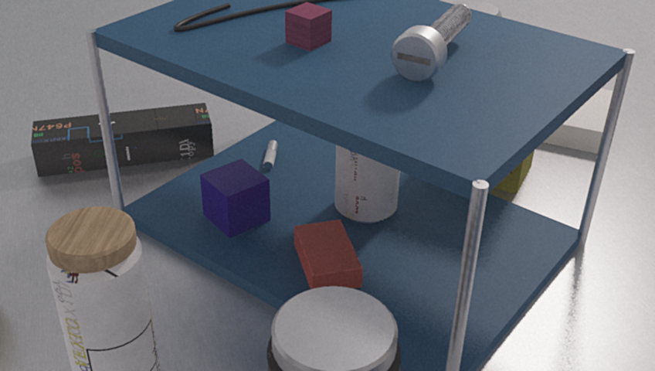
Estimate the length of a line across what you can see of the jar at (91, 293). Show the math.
Actual size ≈ 6.0 cm
Endpoints: (54, 299), (147, 285)
Apparent size = √((147 - 54)² + (299 - 285)²) = 94 px
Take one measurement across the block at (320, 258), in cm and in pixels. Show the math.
Actual size ≈ 4.6 cm
Endpoints: (303, 265), (352, 247)
Apparent size = √((352 - 303)² + (265 - 247)²) = 52 px
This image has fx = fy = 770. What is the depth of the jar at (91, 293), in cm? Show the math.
Depth = focal length · actual size / apparent size = 770 · 6.0 / 94 = 49.1 cm
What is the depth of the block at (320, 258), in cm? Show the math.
Depth = focal length · actual size / apparent size = 770 · 4.6 / 52 = 68.1 cm
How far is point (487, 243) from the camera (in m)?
0.703
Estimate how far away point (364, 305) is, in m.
0.452
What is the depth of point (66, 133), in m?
0.803
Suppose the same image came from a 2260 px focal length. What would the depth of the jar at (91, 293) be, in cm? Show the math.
Depth = focal length · actual size / apparent size = 2260 · 6.0 / 94 = 144.3 cm
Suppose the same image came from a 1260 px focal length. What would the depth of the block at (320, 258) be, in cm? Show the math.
Depth = focal length · actual size / apparent size = 1260 · 4.6 / 52 = 111.5 cm
